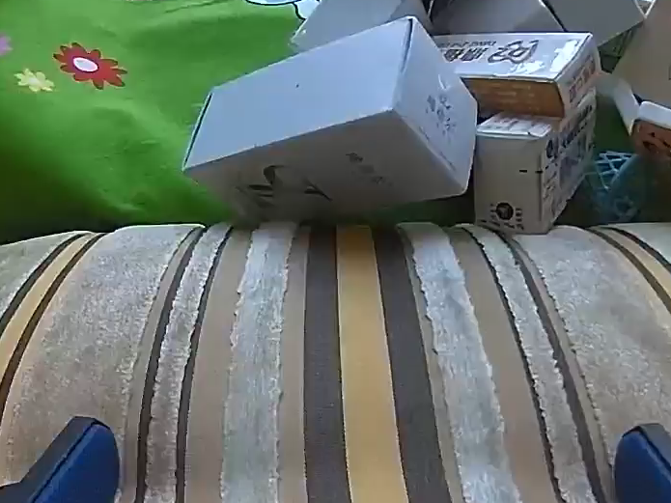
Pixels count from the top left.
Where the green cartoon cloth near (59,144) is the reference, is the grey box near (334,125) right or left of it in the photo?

right

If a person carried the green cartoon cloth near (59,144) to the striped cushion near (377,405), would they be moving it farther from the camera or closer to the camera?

closer

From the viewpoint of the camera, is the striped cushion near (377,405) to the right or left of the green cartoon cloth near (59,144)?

right

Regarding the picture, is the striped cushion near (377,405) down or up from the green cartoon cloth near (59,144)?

down

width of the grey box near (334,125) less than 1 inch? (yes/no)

no

